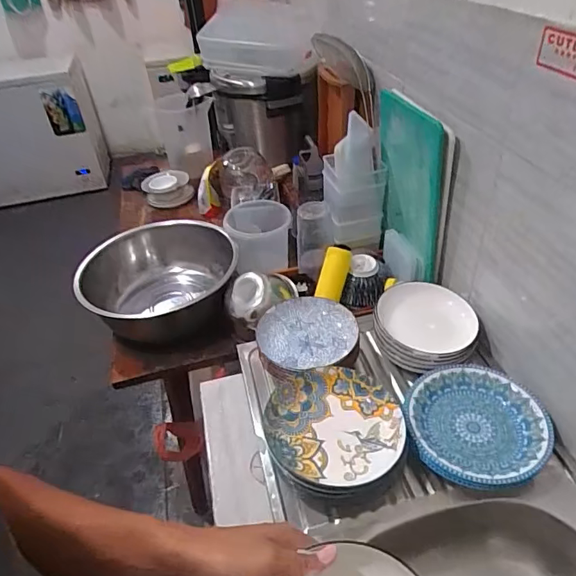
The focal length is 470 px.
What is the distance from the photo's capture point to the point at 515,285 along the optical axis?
0.849 metres

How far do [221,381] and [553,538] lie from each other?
61.4 centimetres

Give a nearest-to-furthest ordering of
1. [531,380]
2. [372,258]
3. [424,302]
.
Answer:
[531,380] < [424,302] < [372,258]

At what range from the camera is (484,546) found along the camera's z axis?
2.460 feet

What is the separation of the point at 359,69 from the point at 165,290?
0.758 meters

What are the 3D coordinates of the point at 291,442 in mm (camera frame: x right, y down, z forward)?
(6, 247, 754)

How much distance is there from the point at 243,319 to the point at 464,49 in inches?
26.26

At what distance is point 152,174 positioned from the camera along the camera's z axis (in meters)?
1.612

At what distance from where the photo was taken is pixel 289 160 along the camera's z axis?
159.0cm

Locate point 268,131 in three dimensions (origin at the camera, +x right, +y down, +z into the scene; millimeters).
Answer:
(-65, -520, 1561)

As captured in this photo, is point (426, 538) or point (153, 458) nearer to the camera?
point (426, 538)

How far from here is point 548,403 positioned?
0.813 m

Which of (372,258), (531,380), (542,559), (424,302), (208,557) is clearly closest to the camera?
(208,557)

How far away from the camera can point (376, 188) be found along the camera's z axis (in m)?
1.172

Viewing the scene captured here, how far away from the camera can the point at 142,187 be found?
1614 mm

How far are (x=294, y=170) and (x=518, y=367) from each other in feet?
3.157

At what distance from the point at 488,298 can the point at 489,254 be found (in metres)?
0.092

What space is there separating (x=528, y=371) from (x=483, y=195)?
1.090 ft

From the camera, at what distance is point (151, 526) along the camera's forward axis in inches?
16.62

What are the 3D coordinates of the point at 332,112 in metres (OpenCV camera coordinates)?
(0.128, -0.505, 1.355)

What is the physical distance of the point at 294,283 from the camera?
1131 millimetres

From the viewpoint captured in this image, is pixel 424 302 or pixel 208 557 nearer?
pixel 208 557

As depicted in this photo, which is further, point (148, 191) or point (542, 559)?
point (148, 191)
